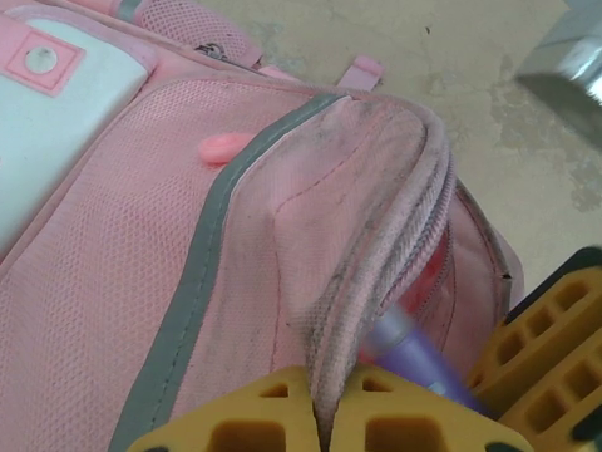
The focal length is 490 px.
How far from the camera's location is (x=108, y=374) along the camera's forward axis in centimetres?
16.1

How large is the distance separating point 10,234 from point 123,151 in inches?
2.07

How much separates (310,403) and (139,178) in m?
0.146

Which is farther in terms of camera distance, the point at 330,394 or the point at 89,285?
the point at 89,285

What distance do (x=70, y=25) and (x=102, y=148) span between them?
2.74 inches

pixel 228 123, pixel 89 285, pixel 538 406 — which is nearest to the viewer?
pixel 538 406

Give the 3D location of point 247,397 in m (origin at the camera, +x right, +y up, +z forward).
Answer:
(-0.008, -0.027, 0.079)

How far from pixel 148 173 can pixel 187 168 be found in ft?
0.051

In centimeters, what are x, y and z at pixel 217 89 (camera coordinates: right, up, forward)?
(-3.8, 6.2, 22.3)

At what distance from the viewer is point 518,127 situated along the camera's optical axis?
44.3 centimetres

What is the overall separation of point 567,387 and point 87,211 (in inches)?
6.69

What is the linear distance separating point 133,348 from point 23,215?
0.244ft

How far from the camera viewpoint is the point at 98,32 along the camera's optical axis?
23.1 cm

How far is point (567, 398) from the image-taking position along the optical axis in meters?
0.097

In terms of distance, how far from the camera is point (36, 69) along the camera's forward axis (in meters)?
0.215

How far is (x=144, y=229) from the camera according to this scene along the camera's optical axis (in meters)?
0.186

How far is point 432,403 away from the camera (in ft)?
0.242

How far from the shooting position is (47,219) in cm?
19.3

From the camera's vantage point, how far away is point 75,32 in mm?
228

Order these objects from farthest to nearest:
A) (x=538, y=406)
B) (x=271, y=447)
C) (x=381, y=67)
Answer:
(x=381, y=67) > (x=538, y=406) > (x=271, y=447)

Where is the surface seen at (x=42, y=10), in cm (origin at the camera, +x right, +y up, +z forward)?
(-12.1, 10.0, 22.9)

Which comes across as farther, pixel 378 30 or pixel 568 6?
pixel 568 6

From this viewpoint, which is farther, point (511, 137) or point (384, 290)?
point (511, 137)
